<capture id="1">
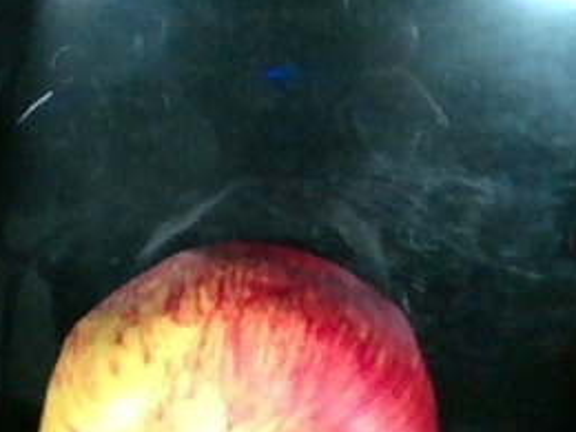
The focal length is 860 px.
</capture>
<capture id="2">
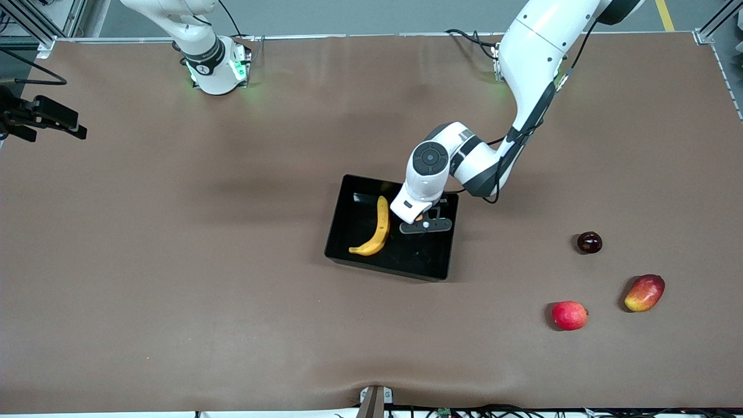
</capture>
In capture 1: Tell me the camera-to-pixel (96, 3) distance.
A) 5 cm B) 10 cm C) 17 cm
C)
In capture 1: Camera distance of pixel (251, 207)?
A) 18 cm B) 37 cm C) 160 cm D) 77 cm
A)
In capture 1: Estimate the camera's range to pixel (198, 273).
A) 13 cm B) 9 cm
A)
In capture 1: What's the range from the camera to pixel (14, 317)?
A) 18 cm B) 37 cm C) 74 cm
A)
